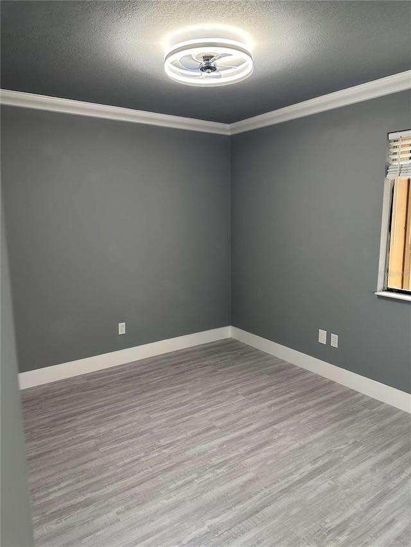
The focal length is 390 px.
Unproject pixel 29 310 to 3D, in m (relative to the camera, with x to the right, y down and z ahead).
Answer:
(-1.50, 0.32, 3.37)

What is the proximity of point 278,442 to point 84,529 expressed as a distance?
1.27 m

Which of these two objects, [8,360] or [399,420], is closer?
[8,360]

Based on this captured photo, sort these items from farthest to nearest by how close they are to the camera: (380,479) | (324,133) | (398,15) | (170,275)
(170,275), (324,133), (380,479), (398,15)

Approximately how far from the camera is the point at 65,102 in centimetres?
327

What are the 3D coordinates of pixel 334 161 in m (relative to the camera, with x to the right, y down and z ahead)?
(1.07, -0.93, 3.26)

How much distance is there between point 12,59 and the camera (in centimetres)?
234

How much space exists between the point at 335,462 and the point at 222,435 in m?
0.73

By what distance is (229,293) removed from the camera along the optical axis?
4.60m

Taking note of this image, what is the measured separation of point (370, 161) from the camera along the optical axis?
9.85 feet

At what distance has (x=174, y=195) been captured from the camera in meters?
4.05

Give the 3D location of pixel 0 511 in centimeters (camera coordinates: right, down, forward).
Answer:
(-35, 41, 67)

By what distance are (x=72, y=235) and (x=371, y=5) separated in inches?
108

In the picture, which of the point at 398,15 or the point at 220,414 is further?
the point at 220,414

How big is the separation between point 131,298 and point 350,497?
253 centimetres

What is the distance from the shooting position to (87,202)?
355cm

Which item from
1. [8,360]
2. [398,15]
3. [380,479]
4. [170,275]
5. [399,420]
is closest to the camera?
[8,360]

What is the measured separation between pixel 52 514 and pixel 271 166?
3.27 m

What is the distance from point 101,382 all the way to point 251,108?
2791 mm

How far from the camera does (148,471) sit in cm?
232

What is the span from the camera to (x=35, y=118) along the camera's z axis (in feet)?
10.6

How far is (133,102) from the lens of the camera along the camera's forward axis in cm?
332

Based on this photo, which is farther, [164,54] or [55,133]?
[55,133]
